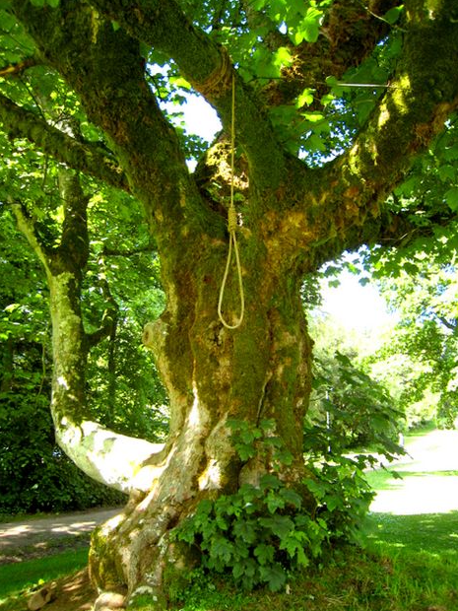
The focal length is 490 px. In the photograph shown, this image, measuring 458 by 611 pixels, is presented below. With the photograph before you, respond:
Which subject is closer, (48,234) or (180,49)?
(180,49)

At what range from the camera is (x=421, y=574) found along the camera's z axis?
3.97 meters

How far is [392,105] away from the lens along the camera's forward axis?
329 centimetres

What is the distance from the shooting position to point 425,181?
6051 millimetres

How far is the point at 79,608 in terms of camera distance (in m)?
4.07

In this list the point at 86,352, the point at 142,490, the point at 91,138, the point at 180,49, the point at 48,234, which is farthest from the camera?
the point at 48,234

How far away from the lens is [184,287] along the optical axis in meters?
4.36

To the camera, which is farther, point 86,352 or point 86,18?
point 86,352

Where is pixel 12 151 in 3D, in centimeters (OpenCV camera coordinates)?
(-348, -248, 787)

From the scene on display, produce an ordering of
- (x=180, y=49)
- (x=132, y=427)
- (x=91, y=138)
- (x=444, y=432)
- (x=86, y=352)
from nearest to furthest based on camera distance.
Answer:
(x=180, y=49) → (x=86, y=352) → (x=91, y=138) → (x=132, y=427) → (x=444, y=432)

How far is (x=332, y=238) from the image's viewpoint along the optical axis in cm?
422

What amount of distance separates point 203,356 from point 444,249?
4.11 meters

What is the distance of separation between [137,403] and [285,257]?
13.3 metres

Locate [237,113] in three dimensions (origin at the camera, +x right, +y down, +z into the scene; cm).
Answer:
(6, -131, 335)

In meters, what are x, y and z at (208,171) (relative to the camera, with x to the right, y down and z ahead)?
(-0.20, -1.32, 4.83)

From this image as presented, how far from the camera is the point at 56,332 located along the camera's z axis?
586 centimetres

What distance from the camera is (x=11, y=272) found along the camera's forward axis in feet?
32.7

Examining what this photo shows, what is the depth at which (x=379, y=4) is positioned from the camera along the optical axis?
4.64m

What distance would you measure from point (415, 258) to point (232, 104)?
14.3 ft

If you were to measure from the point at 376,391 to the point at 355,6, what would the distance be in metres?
3.76

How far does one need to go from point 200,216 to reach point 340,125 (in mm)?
4139

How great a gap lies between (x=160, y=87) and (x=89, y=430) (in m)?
5.28

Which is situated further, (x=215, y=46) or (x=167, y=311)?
(x=167, y=311)
